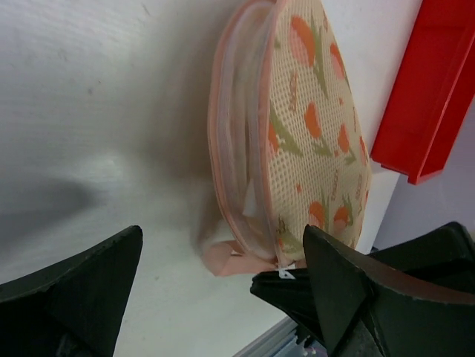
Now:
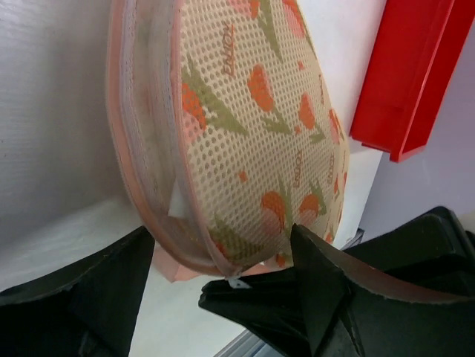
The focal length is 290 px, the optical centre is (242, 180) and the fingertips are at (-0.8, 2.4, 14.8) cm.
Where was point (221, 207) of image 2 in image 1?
[283, 211]
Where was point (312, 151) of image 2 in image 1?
[345, 171]
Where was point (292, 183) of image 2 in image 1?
[330, 196]
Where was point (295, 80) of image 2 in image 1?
[336, 113]
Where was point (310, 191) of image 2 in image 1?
[342, 204]
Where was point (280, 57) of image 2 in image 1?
[326, 95]
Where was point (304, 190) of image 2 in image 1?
[338, 203]
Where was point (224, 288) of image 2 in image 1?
[273, 277]
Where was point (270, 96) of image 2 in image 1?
[318, 126]
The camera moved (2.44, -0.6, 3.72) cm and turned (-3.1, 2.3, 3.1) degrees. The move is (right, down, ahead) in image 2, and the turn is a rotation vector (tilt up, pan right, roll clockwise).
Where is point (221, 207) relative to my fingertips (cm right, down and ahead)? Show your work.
Same point in image 1: (283, 211)
Lens distortion: small
Corrected for the turn = (283, 211) rotated by (3.1, -2.3, -3.1) degrees = (272, 193)
Shift in x = 272 − 221 = 51 px
Pixels from centre = 272 − 242 = 30 px
Depth = (focal length × move right − pixels from centre × move ahead) / shift = (290 × 2.44 − 30 × 3.72) / 51 = (707.6 − 111.6) / 51 = 596 / 51 = 11.7 cm
Right of the camera = (x − centre x) × depth / focal length = (221 − 242) × 11.7 / 290 = -0.8 cm
Down from the camera = (y − centre y) × depth / focal length = (207 − 180) × 11.7 / 290 = 1.1 cm
Offset = (right, down, depth) − fingertips = (-0.8, 1.1, 11.7) − (-0.8, 2.4, 14.8) = (0.0, -1.3, -3.1) cm
Between the fingers? no
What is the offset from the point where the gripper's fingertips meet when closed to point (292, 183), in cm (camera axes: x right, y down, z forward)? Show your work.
Same point in image 1: (330, 196)
Lens distortion: small
Corrected for the turn = (330, 196) rotated by (3.1, -2.3, -3.1) degrees = (318, 176)
Shift in x = 318 − 292 = 26 px
Pixels from centre = 318 − 242 = 76 px
Depth = (focal length × move right − pixels from centre × move ahead) / shift = (290 × 2.44 − 76 × 3.72) / 26 = (707.6 − 282.72) / 26 = 424.88 / 26 = 16.3 cm
Right of the camera = (x − centre x) × depth / focal length = (292 − 242) × 16.3 / 290 = 2.8 cm
Down from the camera = (y − centre y) × depth / focal length = (183 − 180) × 16.3 / 290 = 0.2 cm
Offset = (right, down, depth) − fingertips = (2.8, 0.2, 16.3) − (-0.8, 2.4, 14.8) = (3.6, -2.2, 1.5) cm
Between the fingers? no
